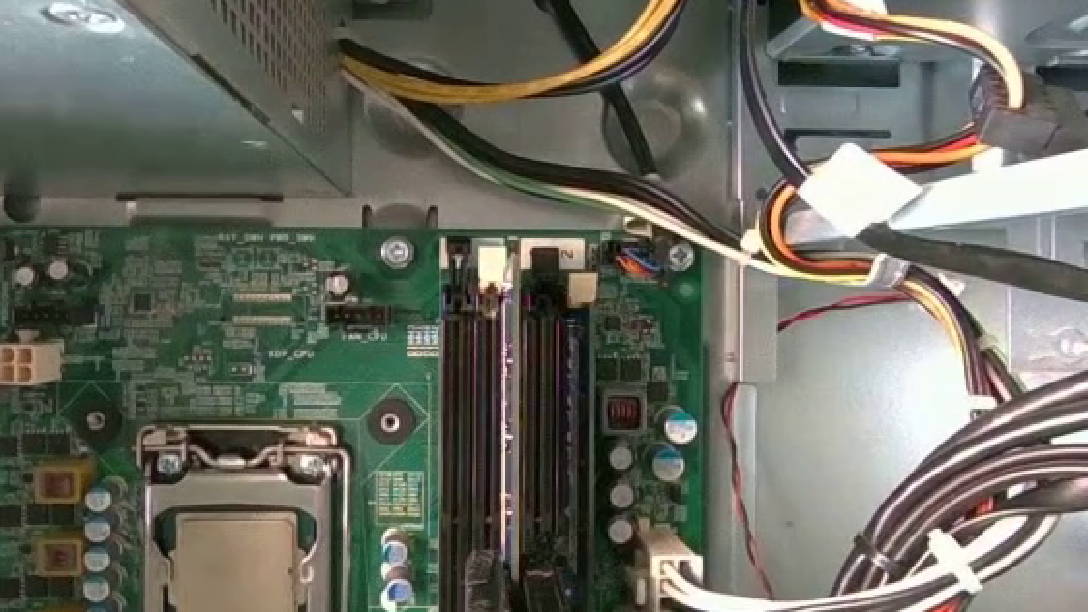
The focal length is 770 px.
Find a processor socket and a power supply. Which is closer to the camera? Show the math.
Processor socket: pixel (239, 566), depth ~ 19.0 cm
Power supply: pixel (64, 24), depth ~ 7.0 cm
Compare the depths: 7.0 < 19.0
Closer: power supply
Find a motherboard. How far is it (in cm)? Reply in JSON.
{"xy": [239, 334], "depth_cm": 19.7}
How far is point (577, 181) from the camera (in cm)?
19.6
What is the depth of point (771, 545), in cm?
21.3
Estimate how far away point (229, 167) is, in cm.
15.7
